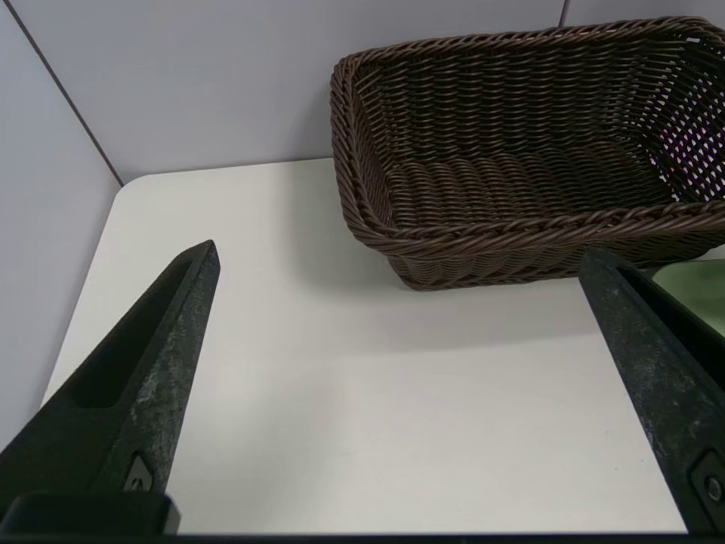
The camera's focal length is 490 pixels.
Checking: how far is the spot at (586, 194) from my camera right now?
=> 401mm.
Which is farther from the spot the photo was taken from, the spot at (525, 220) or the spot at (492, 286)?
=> The spot at (492, 286).
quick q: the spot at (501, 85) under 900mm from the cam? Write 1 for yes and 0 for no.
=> 1
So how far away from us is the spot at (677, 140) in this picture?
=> 391mm.
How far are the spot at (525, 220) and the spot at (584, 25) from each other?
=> 211mm.
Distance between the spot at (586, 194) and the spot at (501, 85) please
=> 113mm.
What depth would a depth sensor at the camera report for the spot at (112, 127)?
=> 429mm.
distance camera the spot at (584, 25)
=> 377mm.
